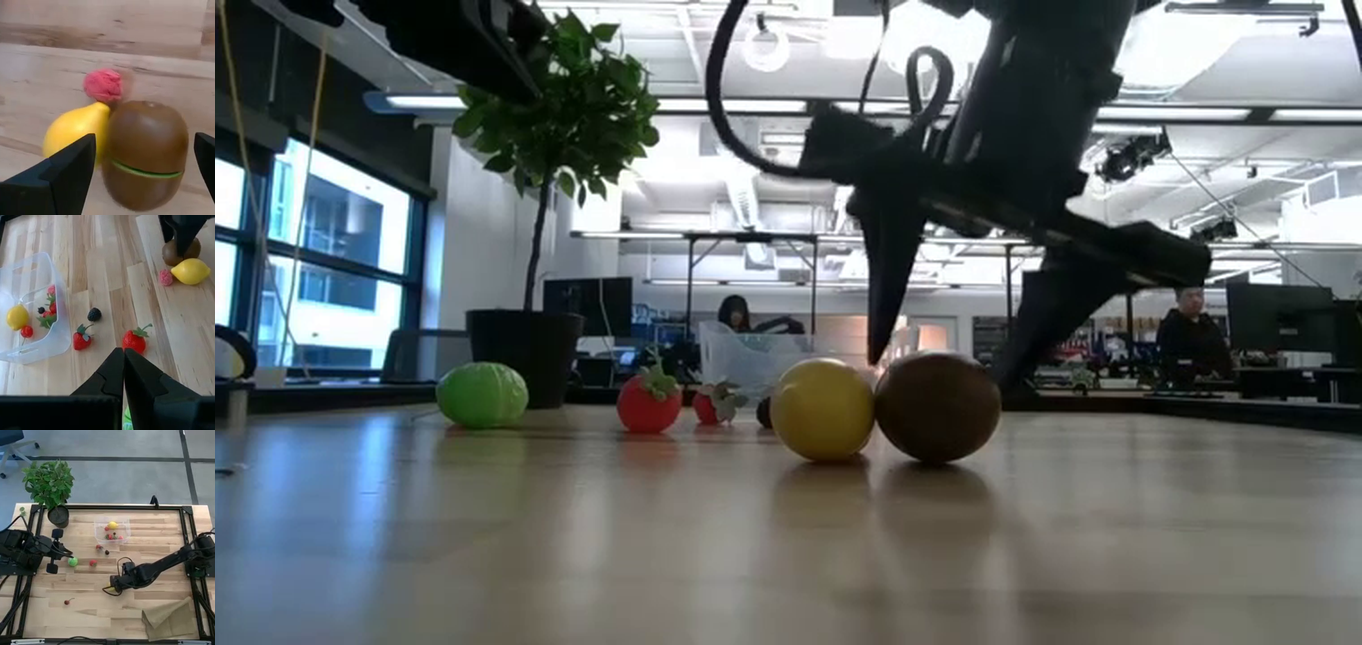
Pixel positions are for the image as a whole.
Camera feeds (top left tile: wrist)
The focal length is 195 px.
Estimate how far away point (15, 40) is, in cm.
16.6
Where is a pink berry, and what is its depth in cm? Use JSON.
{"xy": [103, 84], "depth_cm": 12.6}
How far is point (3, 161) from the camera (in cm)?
19.6
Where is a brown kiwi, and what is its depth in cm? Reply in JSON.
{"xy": [144, 155], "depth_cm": 10.0}
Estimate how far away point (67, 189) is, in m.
0.070
